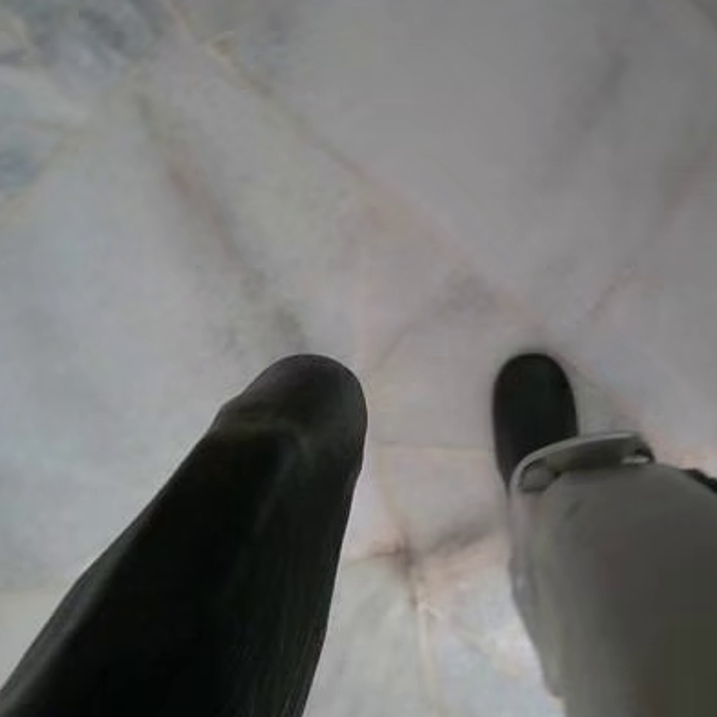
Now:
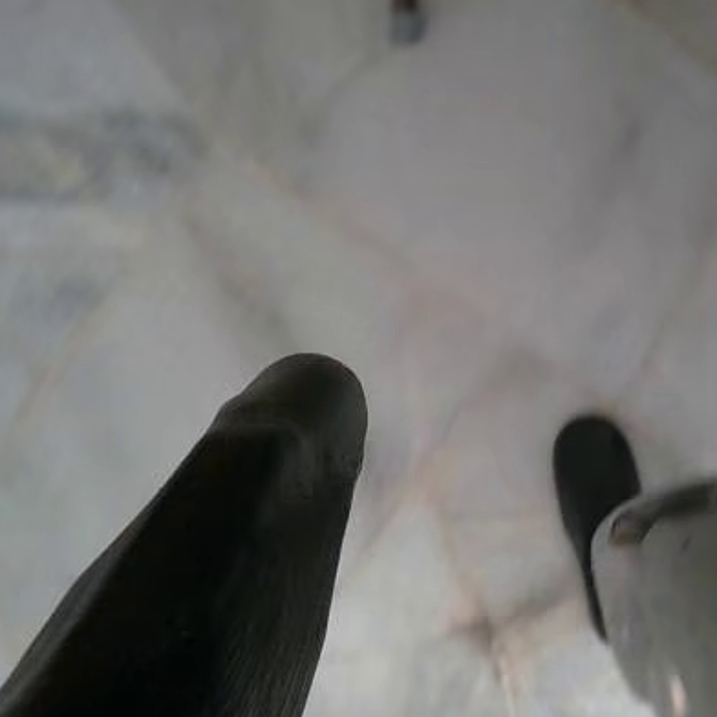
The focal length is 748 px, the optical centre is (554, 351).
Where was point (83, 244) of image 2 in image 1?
[21, 111]
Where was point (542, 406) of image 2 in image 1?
[489, 340]
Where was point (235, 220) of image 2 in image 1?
[189, 107]
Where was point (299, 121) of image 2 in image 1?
[268, 11]
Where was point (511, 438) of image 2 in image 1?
[454, 368]
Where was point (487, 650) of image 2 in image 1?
[405, 576]
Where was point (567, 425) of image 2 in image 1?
[511, 361]
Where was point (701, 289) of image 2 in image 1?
[664, 241]
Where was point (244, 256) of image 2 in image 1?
[195, 147]
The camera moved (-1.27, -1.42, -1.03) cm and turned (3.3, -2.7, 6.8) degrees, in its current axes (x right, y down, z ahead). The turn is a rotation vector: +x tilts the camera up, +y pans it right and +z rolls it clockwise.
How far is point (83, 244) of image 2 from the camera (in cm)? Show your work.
In image 1: (21, 111)
Lens distortion: small
Corrected for the turn = (21, 111) rotated by (-3.3, 2.7, -6.8) degrees = (59, 224)
Disparity in x = 59 - 83 = -24 px
Pixels from centre = 59 - 554 = -495 px
Depth = (focal length × move right - pixels from centre × move ahead) / disparity = (748 × (-1.27) - (-495) × (-1.03)) / (-24) = (-949.96 - 509.85) / (-24) = -1459.81 / (-24) = 60.8 cm
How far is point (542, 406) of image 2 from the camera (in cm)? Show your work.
In image 1: (489, 340)
Lens distortion: small
Corrected for the turn = (489, 340) rotated by (-3.3, 2.7, -6.8) degrees = (526, 389)
Disparity in y = 389 - 406 = -17 px
Pixels from centre = 389 - 351 = 38 px
Depth = (focal length × move down - pixels from centre × move ahead) / disparity = (748 × (-1.42) - 38 × (-1.03)) / (-17) = (-1062.16 - (-39.14)) / (-17) = -1023.02 / (-17) = 60.2 cm
